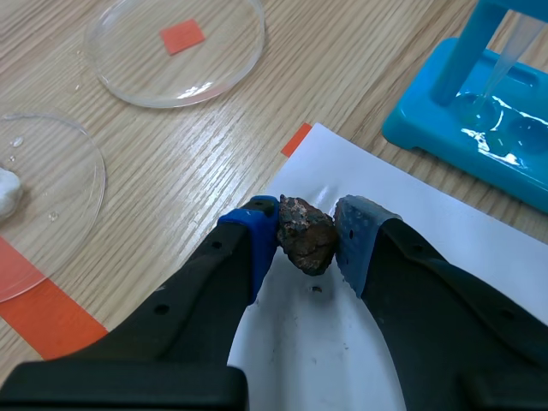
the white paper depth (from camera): 12.6 centimetres
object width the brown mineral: 2.3 centimetres
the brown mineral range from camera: 12.6 centimetres
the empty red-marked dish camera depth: 16.8 centimetres
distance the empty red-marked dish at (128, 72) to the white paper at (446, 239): 16.6 centimetres
